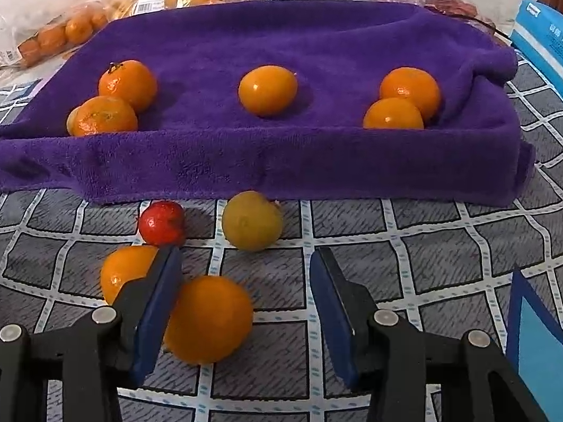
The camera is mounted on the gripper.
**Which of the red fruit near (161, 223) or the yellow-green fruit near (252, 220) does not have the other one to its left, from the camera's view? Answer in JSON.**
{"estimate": "the red fruit"}

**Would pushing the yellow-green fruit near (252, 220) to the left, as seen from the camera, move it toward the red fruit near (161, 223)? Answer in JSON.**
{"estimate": "yes"}

